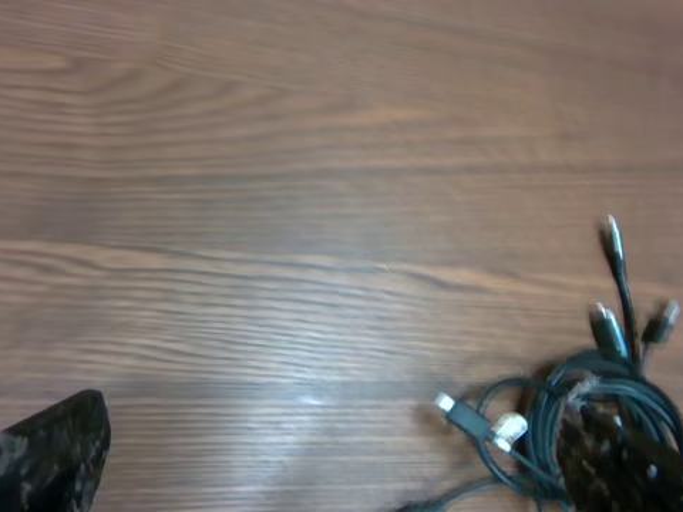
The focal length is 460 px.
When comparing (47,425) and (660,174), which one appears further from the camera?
(660,174)

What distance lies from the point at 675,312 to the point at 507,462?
0.588 ft

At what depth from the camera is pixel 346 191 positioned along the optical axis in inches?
11.74

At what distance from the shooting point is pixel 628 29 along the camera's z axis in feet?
1.442

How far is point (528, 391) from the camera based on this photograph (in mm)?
281

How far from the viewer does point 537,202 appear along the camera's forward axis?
0.335m

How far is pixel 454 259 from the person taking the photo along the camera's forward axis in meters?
0.300

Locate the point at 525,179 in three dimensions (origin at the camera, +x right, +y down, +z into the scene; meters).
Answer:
(0.136, -0.056, 0.340)

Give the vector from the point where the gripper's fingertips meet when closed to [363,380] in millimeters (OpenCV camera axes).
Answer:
(14, 36, 163)

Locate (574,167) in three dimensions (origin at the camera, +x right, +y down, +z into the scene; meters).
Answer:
(0.180, -0.069, 0.356)

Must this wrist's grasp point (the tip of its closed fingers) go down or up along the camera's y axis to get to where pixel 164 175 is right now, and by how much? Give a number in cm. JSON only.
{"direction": "up", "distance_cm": 8.1}

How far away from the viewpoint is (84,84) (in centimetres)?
27.9

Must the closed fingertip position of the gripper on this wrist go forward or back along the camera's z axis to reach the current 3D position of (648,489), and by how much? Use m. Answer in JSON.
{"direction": "back", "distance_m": 0.026}

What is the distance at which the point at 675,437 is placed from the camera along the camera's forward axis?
27.1 centimetres

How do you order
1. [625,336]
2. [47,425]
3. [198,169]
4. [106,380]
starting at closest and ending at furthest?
[47,425] < [106,380] < [198,169] < [625,336]

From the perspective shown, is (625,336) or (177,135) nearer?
(177,135)

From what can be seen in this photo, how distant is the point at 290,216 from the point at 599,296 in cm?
22.0

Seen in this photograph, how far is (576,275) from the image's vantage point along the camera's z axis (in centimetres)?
32.1

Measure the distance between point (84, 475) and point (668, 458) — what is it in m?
0.099

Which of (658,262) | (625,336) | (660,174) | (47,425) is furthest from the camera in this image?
(660,174)

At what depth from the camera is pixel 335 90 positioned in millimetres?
325

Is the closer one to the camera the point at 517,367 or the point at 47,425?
the point at 47,425

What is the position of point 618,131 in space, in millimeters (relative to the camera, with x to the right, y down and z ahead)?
(231, -104, 384)

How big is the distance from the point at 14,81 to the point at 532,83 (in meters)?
0.369

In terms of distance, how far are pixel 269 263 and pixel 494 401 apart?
0.512ft

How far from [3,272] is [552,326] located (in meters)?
0.320

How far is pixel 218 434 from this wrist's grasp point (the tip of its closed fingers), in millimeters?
159
